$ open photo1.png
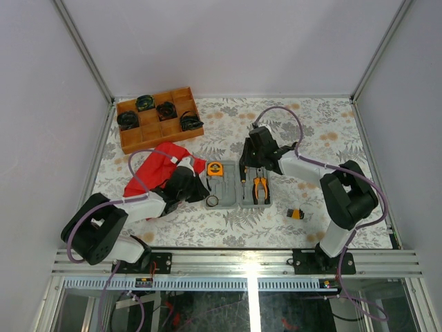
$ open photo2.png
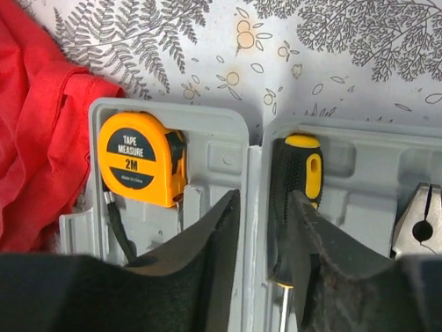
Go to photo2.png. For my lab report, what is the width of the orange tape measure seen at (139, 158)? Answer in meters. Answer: 0.060
